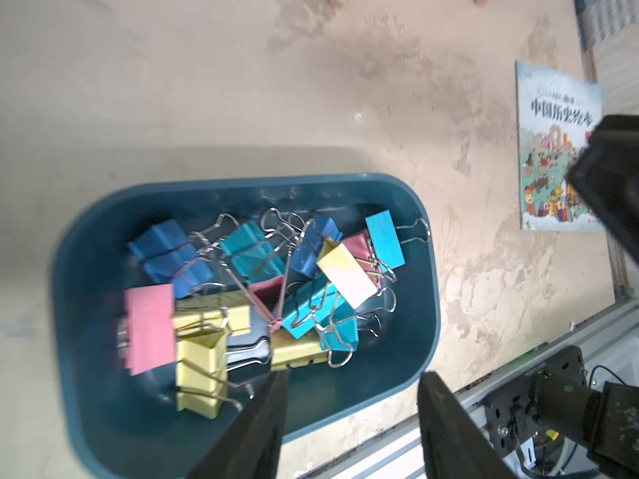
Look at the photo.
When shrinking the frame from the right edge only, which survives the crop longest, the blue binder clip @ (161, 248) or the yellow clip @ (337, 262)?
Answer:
the blue binder clip
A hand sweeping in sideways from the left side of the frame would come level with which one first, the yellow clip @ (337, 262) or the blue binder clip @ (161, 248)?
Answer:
the blue binder clip
